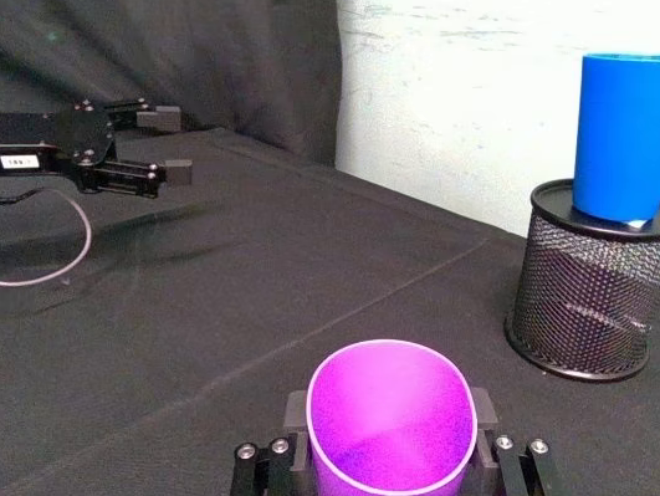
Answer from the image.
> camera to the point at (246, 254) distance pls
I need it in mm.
442 millimetres
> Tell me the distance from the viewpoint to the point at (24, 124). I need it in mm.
352 millimetres
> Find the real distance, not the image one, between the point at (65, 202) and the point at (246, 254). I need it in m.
0.257 metres
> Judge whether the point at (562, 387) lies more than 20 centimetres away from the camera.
Yep
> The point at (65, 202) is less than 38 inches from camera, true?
Yep
